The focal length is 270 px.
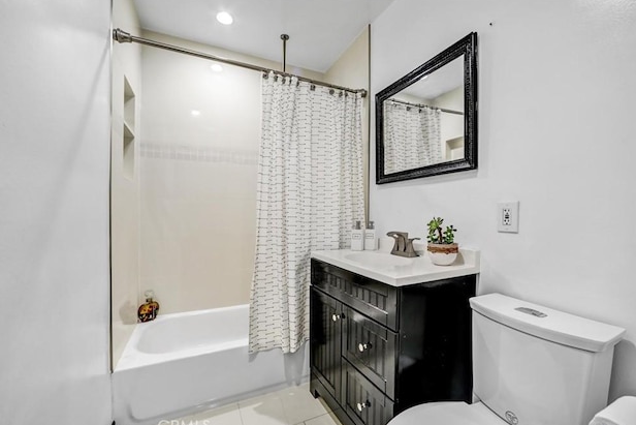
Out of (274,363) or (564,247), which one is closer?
(564,247)

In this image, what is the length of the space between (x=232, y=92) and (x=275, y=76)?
2.45 feet

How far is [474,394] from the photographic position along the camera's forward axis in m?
1.03

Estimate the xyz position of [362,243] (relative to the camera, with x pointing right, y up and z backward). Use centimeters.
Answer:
(30, -21, -181)

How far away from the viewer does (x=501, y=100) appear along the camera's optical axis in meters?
1.16

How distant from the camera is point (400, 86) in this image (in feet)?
5.59

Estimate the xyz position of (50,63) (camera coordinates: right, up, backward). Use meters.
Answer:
(-0.76, 0.42, -0.78)

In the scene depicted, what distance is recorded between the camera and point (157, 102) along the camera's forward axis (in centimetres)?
212

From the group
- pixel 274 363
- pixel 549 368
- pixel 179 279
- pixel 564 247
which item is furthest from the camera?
pixel 179 279

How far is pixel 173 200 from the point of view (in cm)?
217

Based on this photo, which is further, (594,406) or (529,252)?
(529,252)

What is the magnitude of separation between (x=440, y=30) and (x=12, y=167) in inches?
71.5

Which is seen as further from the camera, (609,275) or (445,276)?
(445,276)

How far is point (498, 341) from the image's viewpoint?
0.93 m

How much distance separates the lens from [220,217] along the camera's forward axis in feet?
7.62

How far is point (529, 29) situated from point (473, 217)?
78 centimetres

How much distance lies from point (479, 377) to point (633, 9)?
1278mm

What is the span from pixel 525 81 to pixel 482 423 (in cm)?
127

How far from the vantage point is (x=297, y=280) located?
5.82 ft

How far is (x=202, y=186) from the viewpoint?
89.1 inches

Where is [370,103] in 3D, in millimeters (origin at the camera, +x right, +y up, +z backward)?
(388, 806, -2016)

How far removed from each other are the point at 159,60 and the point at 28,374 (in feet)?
7.23

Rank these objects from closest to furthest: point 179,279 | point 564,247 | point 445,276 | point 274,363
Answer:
point 564,247
point 445,276
point 274,363
point 179,279
